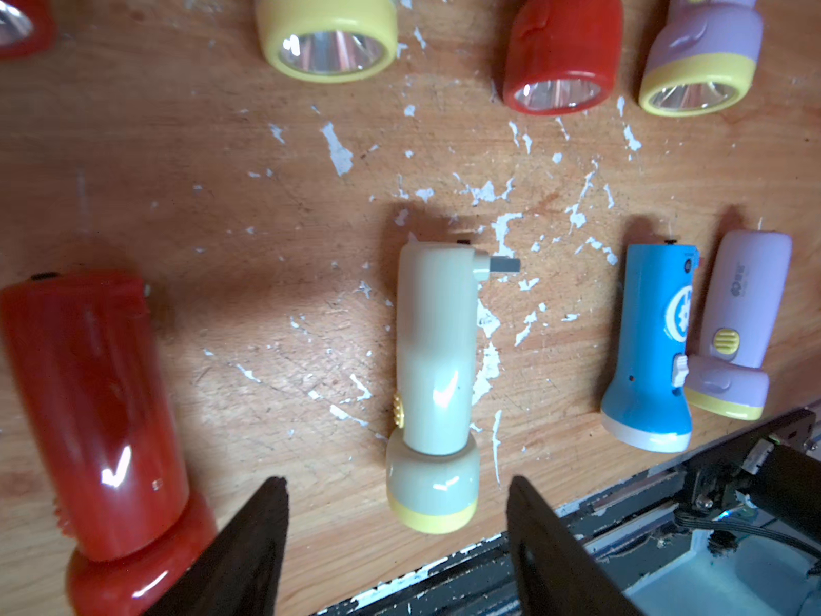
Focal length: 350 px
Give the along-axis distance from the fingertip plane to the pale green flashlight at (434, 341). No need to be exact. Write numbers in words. Six centimetres.
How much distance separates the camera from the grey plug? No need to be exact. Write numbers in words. Fifteen centimetres.
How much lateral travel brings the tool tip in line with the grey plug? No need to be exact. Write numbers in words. Right by five centimetres.
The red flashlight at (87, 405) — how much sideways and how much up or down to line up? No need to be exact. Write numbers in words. Left by ten centimetres, up by one centimetre.
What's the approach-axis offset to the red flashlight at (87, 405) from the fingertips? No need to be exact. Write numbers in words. Two centimetres.
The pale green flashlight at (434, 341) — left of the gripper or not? No.
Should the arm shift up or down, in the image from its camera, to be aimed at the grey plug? Up.
